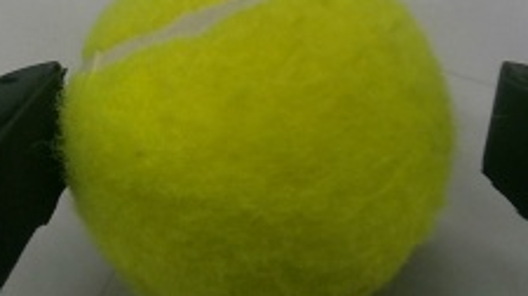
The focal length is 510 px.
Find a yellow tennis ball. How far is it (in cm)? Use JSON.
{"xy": [256, 109], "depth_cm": 6.5}
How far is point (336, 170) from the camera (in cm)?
6.5
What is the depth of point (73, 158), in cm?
6.8
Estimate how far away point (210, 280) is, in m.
0.068
